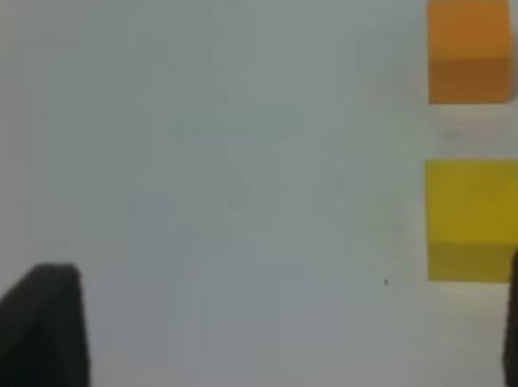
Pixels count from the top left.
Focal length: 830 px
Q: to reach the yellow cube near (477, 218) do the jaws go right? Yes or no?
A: yes
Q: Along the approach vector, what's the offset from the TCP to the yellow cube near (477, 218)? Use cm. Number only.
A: 20.1
